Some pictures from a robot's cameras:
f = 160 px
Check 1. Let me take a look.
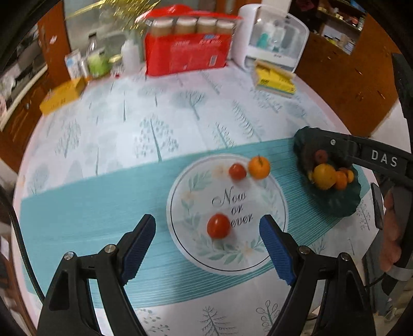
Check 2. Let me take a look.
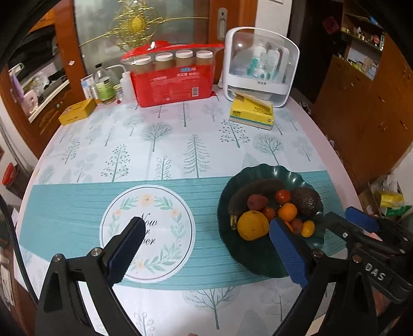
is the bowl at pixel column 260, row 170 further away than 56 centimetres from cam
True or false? false
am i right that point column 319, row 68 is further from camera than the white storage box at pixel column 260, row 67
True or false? true
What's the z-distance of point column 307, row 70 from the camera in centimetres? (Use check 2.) ~202.5 centimetres
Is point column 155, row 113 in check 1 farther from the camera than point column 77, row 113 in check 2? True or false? false
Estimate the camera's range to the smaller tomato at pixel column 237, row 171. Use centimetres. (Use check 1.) ~24.9 centimetres
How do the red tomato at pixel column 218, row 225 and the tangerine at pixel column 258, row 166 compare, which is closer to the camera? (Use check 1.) the red tomato
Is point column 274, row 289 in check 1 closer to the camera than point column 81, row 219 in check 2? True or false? true
